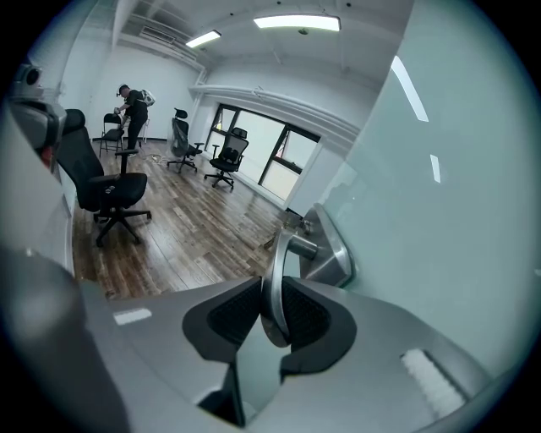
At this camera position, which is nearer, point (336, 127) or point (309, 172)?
point (336, 127)

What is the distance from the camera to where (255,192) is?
2845mm

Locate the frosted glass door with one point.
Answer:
[439,169]

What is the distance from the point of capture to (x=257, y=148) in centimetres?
284.6

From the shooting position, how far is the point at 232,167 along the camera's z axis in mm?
2275

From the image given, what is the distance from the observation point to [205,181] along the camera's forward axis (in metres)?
2.186

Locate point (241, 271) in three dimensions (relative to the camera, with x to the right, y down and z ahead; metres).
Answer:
(-0.305, 0.565, 1.143)

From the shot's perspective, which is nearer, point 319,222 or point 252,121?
point 319,222

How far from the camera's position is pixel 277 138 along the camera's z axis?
8.450 ft

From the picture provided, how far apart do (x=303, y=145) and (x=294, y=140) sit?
0.767 ft

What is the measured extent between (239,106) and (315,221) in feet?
12.076

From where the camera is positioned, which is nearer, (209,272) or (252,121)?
(209,272)

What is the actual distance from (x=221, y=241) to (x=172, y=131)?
2.066 meters

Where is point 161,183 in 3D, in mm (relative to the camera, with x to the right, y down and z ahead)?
(-1677, -445, 1532)

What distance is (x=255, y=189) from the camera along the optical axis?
2.914 m

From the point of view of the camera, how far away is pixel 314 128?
2.063 meters

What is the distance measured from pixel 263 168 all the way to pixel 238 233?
1910 millimetres

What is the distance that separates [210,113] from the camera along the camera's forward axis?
2841 millimetres

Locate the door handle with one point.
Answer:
[272, 297]
